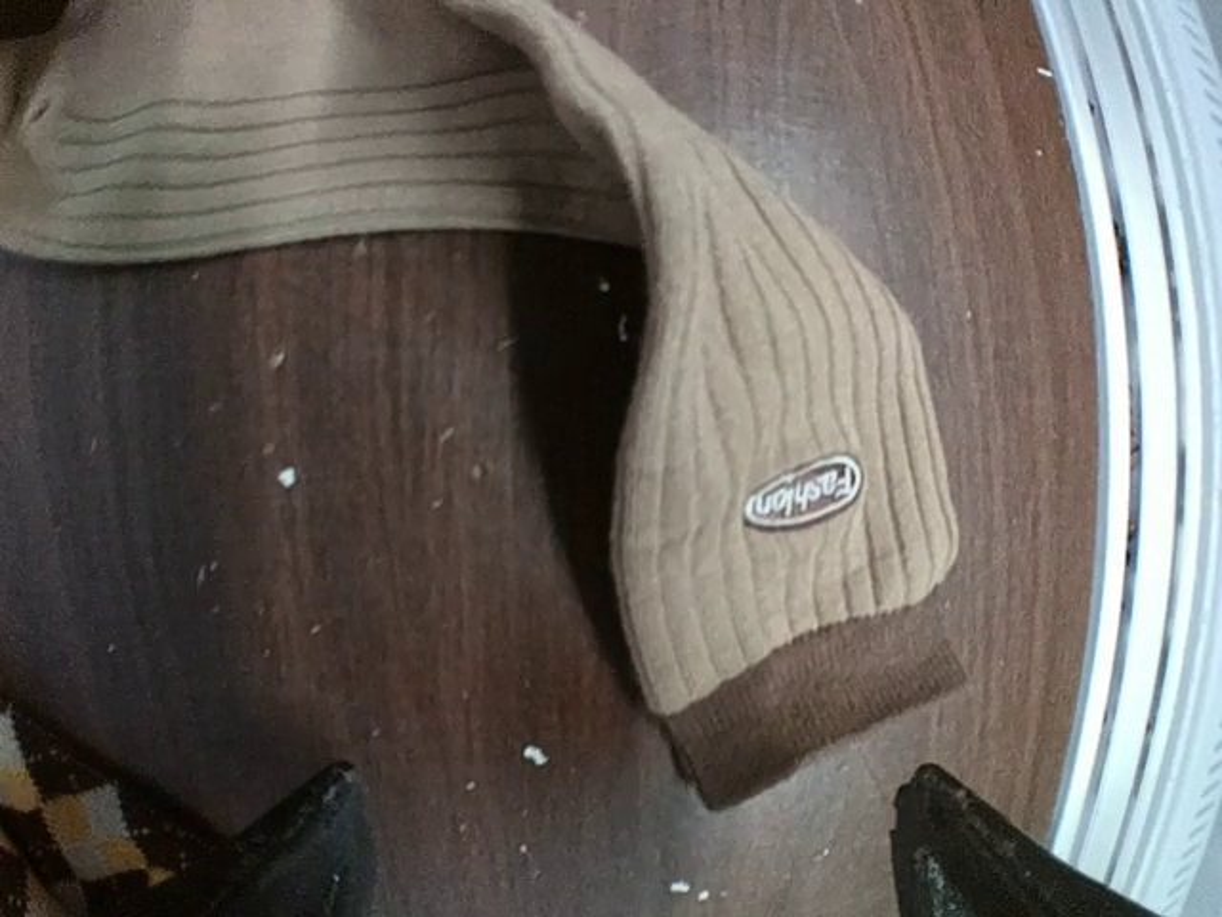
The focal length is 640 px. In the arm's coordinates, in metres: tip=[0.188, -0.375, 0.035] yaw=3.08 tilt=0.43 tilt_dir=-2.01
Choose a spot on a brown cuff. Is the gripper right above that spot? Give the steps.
Brown cuff: at (846, 677)
Going straight down, the gripper lands at: (609, 735)
Gap right in the image ~ 0.051 m
Gap up in the image ~ 0.009 m
Image right, in the arm's axes = (cos(yaw), sin(yaw)) = (cos(3.08), sin(3.08)) = (-0.998, 0.062)
Image up, in the arm's axes = (-sin(yaw), cos(yaw)) = (-0.062, -0.998)
Move = gap right * image right + gap up * image up = 0.051 * (-0.998, 0.062) + 0.009 * (-0.062, -0.998) = (-0.051, -0.006) m
New position = tip + move = (0.188, -0.375) + (-0.051, -0.006) = (0.137, -0.381) m
Length of the move = sqrt((-0.051)**2 + (-0.006)**2) = 0.051 m
Lined up (within 0.02 m)? 0.051 >= 0.02, so no
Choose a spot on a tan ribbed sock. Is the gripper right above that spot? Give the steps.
Tan ribbed sock: at (180, 128)
Going straight down, the gripper lands at: (609, 735)
Gap right in the image ~ -0.093 m
Gap up in the image ~ 0.125 m
Image right, in the arm's axes = (cos(yaw), sin(yaw)) = (cos(3.08), sin(3.08)) = (-0.998, 0.062)
Image up, in the arm's axes = (-sin(yaw), cos(yaw)) = (-0.062, -0.998)
Move = gap right * image right + gap up * image up = -0.093 * (-0.998, 0.062) + 0.125 * (-0.062, -0.998) = (0.085, -0.131) m
New position = tip + move = (0.188, -0.375) + (0.085, -0.131) = (0.273, -0.506) m
Length of the move = sqrt(0.085**2 + (-0.131)**2) = 0.156 m
Lined up (within 0.02 m)? 0.156 >= 0.02, so no
